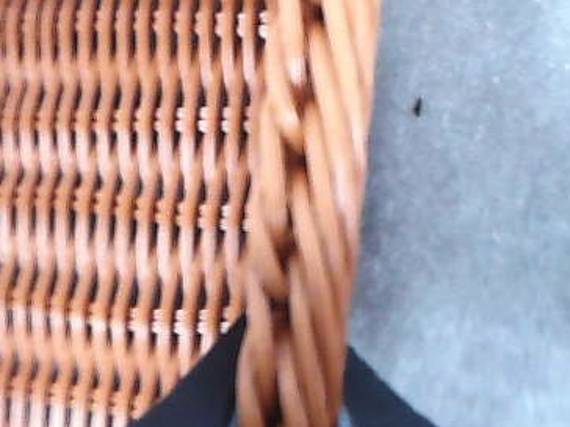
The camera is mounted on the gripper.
distance camera the brown wicker basket at (309, 135)
Answer in a sentence.
Answer: The brown wicker basket at (309, 135) is at a depth of 9.1 cm.
Less than 30 cm from the camera: is that where the spot at pixel (448, 340) is?
Answer: yep
Which is nearest the camera out of the spot at pixel (259, 166) and the spot at pixel (127, 374)? Answer in a sentence.
Answer: Between the spot at pixel (259, 166) and the spot at pixel (127, 374), the one closer to the camera is the spot at pixel (259, 166).
